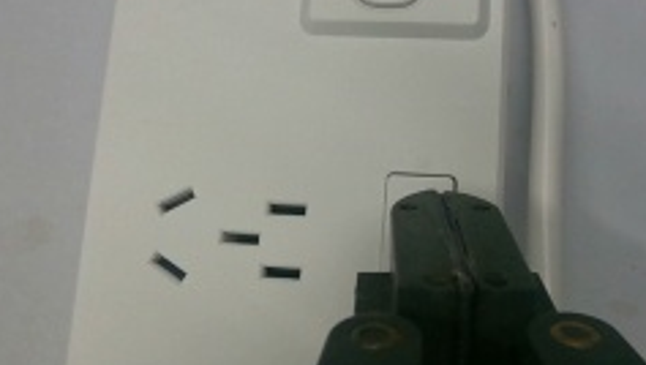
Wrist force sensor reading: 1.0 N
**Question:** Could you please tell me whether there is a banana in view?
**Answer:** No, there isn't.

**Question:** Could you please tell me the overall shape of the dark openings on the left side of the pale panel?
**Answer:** Small, narrow rectangles

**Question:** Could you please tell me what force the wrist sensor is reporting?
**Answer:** 1.0 N

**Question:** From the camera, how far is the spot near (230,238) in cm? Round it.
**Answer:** 12 cm

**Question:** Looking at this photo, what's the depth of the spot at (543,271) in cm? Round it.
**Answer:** 12 cm

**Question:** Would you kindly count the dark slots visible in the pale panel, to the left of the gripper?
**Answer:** There are five dark slots visible.

